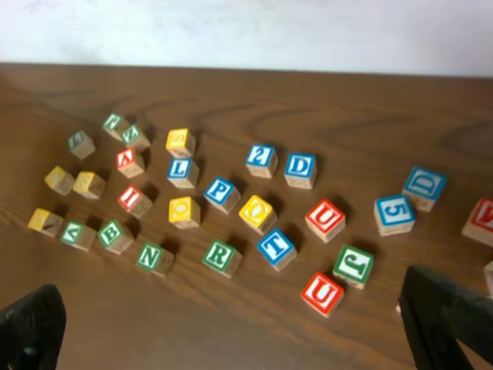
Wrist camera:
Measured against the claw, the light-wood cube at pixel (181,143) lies left.
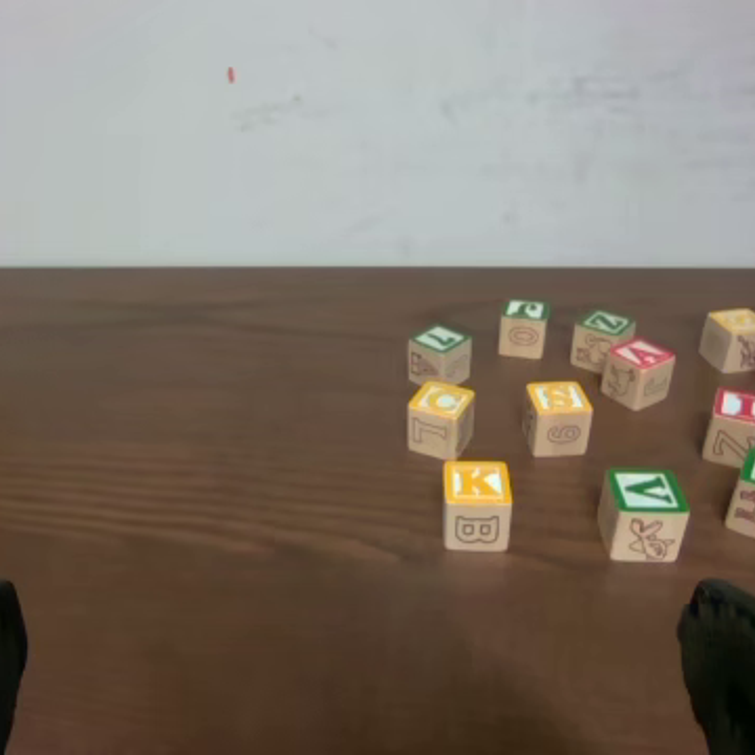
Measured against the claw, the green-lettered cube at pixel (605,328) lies right.
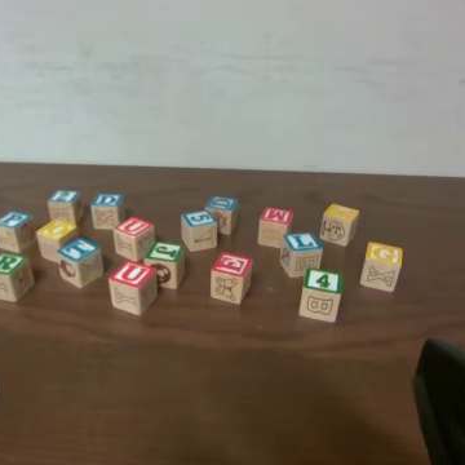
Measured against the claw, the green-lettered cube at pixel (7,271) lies left.
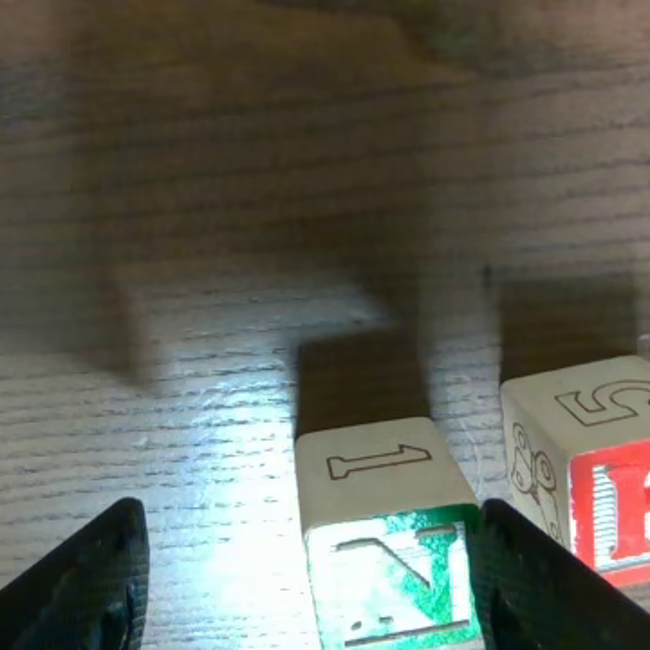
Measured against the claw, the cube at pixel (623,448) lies right.
